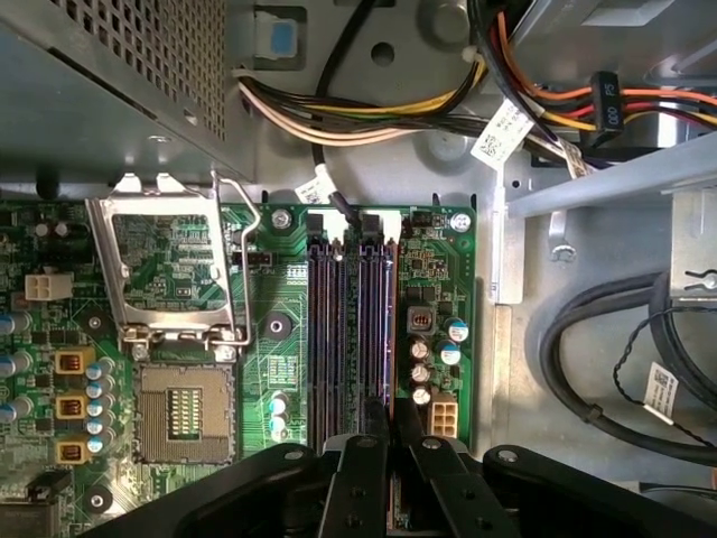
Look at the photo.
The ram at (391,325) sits 6.5 inches from the camera.
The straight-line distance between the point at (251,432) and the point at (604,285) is 6.4 inches.
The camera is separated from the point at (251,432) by 7.2 inches.
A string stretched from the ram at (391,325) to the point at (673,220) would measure 3.9 inches.
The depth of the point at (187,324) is 6.8 inches.
